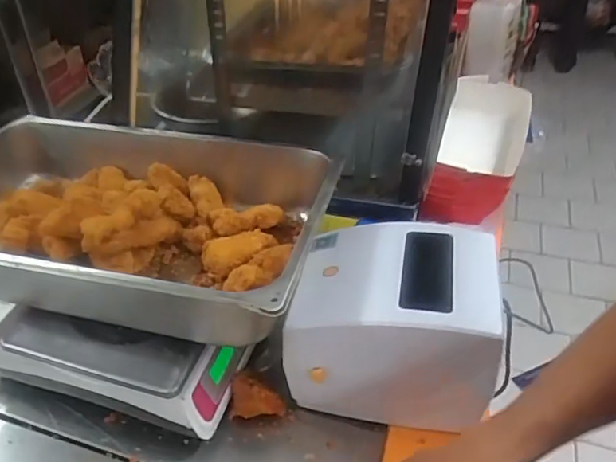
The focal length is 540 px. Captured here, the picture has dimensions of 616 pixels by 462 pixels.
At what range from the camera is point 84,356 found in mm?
590

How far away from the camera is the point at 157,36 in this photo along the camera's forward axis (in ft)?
4.10

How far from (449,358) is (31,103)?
2406mm

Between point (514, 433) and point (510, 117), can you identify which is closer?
point (514, 433)

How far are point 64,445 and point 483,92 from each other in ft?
2.58

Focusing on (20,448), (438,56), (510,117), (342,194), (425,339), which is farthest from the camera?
(510,117)

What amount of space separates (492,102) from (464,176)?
0.18m

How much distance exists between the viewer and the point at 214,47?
2.344 feet

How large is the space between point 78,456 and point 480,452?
439 millimetres

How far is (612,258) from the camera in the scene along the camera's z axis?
1.98m

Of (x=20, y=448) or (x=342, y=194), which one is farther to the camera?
(x=342, y=194)

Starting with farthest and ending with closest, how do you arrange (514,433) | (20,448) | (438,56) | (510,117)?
(510,117)
(438,56)
(20,448)
(514,433)

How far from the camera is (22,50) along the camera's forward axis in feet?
7.38

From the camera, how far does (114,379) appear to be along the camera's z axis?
0.55 m

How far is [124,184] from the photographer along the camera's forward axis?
76.3 centimetres

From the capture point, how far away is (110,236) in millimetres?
608

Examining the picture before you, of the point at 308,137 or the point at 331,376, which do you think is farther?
the point at 308,137

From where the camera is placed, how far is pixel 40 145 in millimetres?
793

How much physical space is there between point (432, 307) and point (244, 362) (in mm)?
247

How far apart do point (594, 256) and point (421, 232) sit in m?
1.60

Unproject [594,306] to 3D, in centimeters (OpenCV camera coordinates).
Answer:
(85.6, 24.0, 177.3)

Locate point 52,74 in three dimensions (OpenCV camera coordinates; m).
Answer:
(-1.124, -0.680, 2.324)

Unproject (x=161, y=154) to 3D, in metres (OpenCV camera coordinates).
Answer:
(-0.213, -0.107, 0.772)
